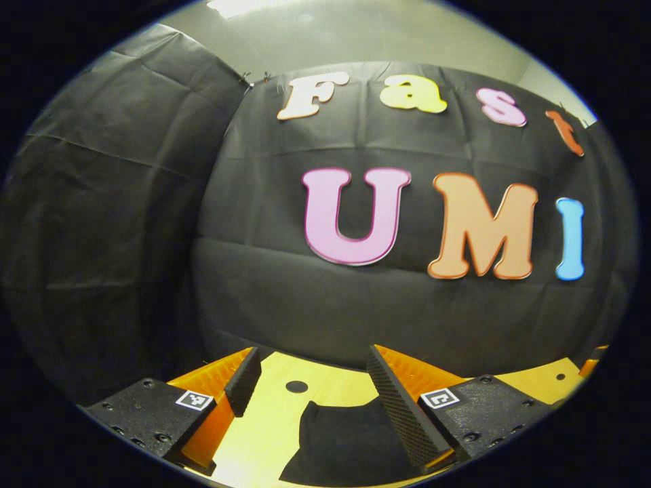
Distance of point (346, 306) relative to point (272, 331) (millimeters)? I get 231 millimeters.
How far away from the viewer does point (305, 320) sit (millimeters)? The depth is 527 millimeters.
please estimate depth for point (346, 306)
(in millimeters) About 506 millimeters from the camera.
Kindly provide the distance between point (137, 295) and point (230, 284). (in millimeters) I'd say 298 millimeters.
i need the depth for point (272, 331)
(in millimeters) 547 millimeters.
